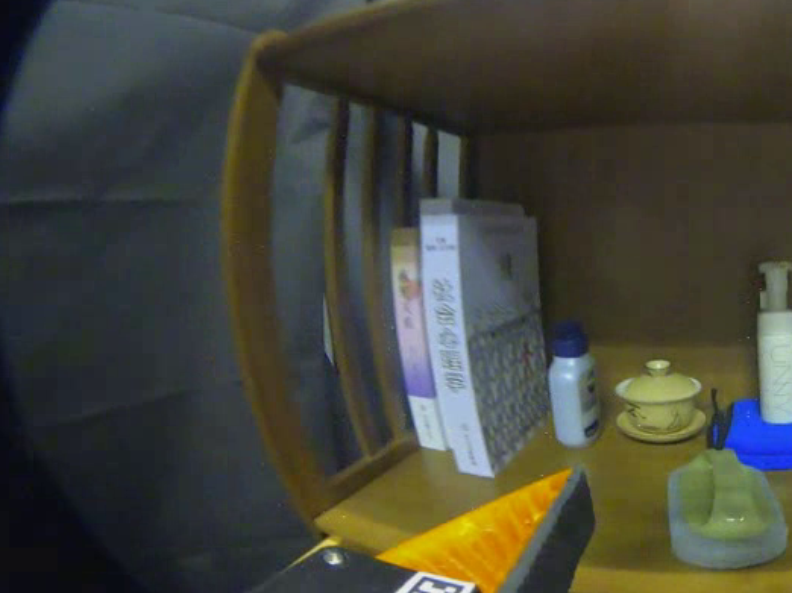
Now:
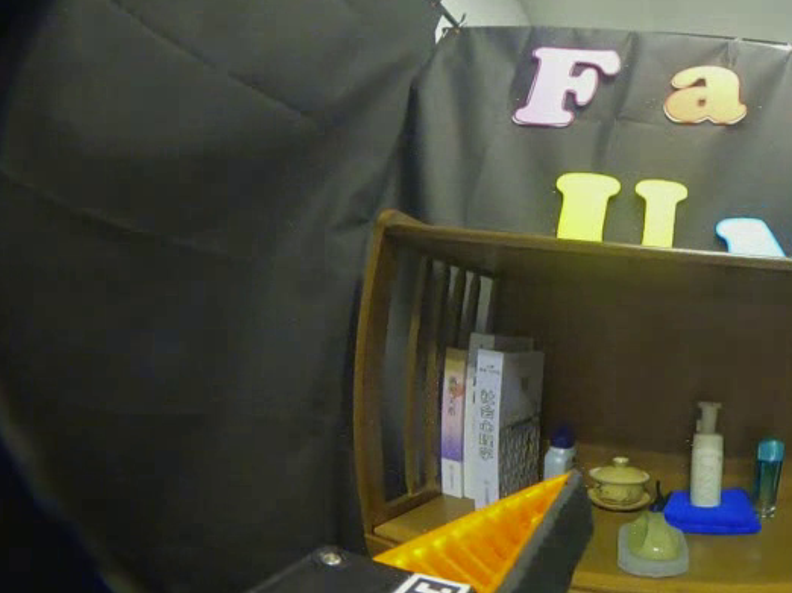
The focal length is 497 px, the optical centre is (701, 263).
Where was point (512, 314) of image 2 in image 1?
[489, 177]
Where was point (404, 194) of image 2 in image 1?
hidden
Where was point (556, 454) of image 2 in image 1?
[563, 367]
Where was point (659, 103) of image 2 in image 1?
out of view
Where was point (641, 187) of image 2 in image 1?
hidden
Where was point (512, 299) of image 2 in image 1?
[488, 159]
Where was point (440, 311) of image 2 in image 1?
[380, 179]
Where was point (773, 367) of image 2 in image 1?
out of view
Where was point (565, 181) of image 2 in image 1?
hidden
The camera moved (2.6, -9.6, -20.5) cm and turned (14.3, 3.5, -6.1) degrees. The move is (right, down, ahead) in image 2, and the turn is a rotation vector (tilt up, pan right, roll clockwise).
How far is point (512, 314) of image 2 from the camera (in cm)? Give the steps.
Same point in image 1: (489, 177)
Lens distortion: too large to triangulate
Estimated depth: about 74.4 cm
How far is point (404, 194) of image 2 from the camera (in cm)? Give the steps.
Same point in image 1: hidden, so can't triangulate
Estimated depth: about 110.9 cm
